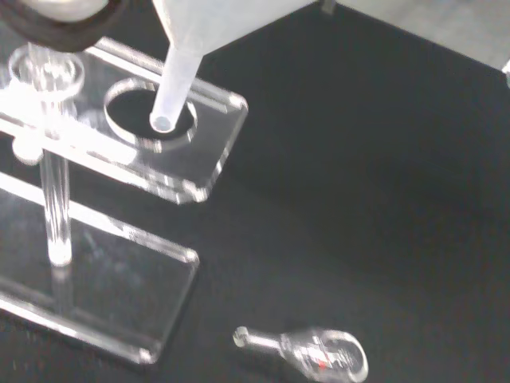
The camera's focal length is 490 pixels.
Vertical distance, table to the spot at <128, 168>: 0.181 metres
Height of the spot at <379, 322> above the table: 0.000 metres
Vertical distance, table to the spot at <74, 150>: 0.178 metres
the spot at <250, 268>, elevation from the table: 0.000 metres
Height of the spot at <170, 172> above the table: 0.184 metres
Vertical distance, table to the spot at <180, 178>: 0.184 metres
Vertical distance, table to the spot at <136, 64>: 0.186 metres
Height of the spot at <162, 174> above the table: 0.183 metres
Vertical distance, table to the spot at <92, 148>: 0.182 metres
